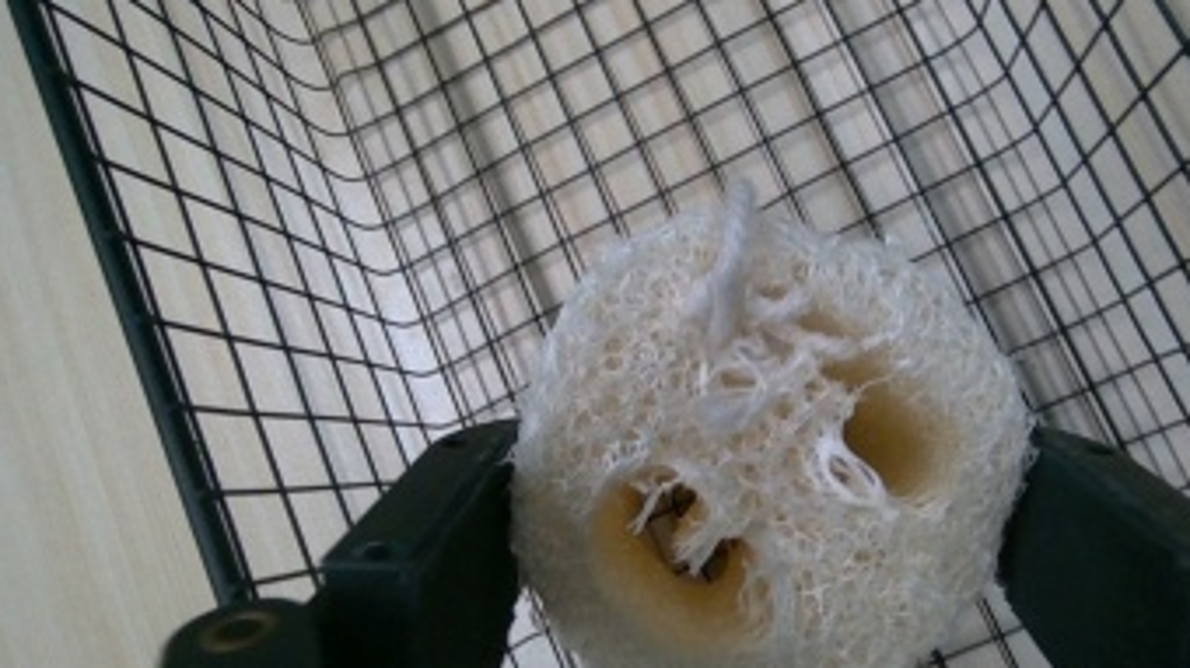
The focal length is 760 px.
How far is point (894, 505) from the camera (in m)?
0.074
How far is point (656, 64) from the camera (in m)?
0.177
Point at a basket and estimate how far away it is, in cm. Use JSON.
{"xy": [365, 162], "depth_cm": 18.8}
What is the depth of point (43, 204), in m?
0.203
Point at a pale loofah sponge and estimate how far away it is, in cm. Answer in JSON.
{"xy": [775, 417], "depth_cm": 7.3}
